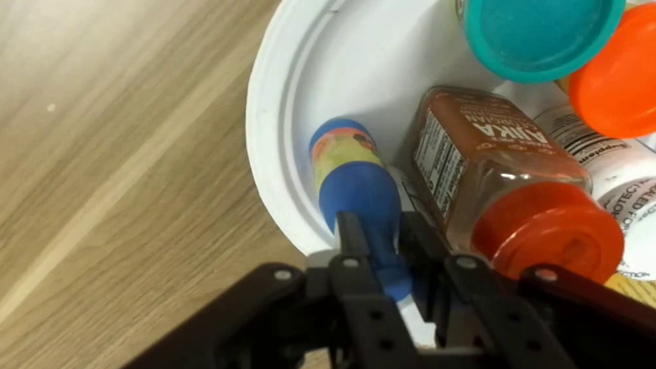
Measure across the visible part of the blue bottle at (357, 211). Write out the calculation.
Physical span ≈ 3.0 cm
Edge pixels: (323, 217), (400, 204)
Apparent span = √((400 − 323)² + (217 − 204)²) = 78 px
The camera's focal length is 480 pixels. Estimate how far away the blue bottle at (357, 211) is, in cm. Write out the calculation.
Depth = focal length × physical span / apparent span = 480 × 3.0 / 78 = 18.5 cm
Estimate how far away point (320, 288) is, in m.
0.123
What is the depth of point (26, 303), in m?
0.304
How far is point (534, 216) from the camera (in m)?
0.144
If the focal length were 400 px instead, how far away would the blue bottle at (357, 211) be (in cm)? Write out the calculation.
Depth = focal length × physical span / apparent span = 400 × 3.0 / 78 = 15.4 cm
